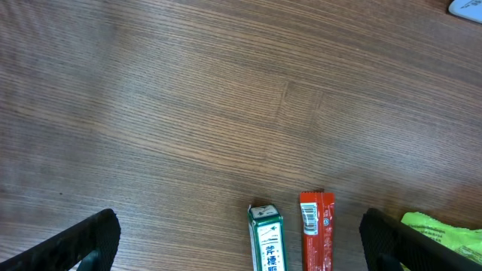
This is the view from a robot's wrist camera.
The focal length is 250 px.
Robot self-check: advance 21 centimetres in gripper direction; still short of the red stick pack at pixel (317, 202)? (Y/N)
N

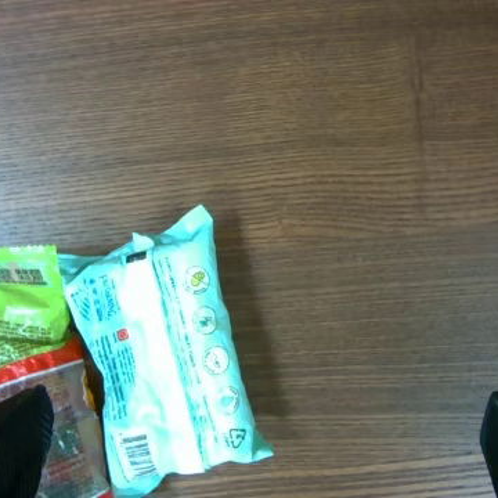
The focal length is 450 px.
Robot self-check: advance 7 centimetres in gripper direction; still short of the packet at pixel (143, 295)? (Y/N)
Y

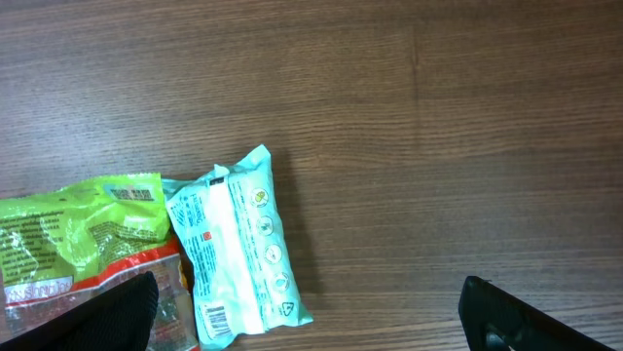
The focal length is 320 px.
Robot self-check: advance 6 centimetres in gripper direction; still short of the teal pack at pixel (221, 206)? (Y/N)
Y

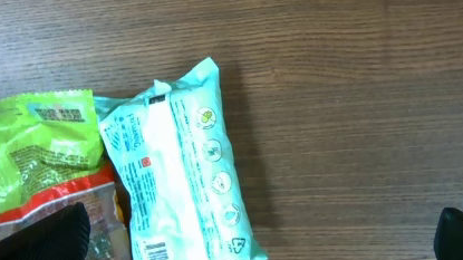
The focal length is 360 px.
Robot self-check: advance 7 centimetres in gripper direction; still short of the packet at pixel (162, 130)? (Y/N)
Y

